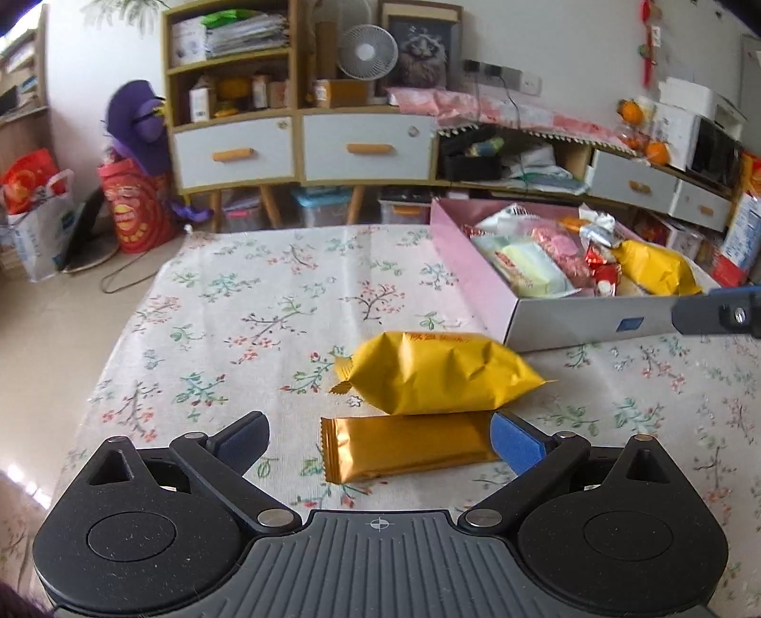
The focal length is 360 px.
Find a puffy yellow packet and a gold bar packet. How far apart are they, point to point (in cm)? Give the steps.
Puffy yellow packet: at (400, 372), depth ≈ 18.0 cm
Gold bar packet: at (365, 447), depth ≈ 17.6 cm
Offset in the image plane ≈ 4.3 cm
Depth offset = 18.0 - 17.6 = 0.4 cm
Total distance = √(offset in the image plane² + depth offset²) = √(4.3² + 0.4²) = 4.3 cm
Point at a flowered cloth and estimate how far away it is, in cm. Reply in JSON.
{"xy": [241, 324], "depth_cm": 26.5}
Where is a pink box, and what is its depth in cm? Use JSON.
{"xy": [527, 324], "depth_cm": 22.7}
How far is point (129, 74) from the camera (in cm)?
79.0
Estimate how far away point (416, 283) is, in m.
0.317
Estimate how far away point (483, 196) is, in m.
1.053
